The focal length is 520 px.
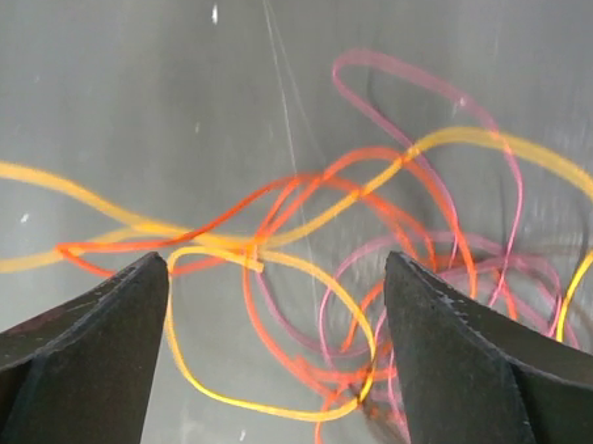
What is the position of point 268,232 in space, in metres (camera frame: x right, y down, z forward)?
(-0.013, 0.005, 0.242)

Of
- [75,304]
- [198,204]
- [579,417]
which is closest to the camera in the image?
[579,417]

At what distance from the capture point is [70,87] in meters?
0.255

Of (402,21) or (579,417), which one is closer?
(579,417)

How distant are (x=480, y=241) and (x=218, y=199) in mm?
119

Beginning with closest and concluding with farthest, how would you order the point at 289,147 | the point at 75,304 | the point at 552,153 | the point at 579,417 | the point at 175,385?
1. the point at 579,417
2. the point at 75,304
3. the point at 552,153
4. the point at 289,147
5. the point at 175,385

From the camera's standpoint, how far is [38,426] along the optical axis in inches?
2.79

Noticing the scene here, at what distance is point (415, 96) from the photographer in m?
0.207

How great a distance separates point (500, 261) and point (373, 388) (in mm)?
84

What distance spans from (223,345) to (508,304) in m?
0.137

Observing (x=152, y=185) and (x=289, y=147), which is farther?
(x=152, y=185)

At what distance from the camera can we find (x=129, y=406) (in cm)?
11.3

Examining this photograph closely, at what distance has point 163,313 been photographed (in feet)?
0.470

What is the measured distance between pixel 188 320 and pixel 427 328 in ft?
0.595

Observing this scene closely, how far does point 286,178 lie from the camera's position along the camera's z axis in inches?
9.15

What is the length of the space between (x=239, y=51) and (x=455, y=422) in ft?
0.594

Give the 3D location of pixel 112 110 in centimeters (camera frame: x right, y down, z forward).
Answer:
(-9.2, -5.6, 25.1)

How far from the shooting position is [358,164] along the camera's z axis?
0.725ft

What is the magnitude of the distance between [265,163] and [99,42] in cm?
10.3

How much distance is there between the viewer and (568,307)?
20.9 centimetres

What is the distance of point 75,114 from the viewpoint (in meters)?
0.259

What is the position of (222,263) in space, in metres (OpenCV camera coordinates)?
(-0.036, 0.020, 0.253)

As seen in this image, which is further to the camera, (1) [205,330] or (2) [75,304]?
(1) [205,330]
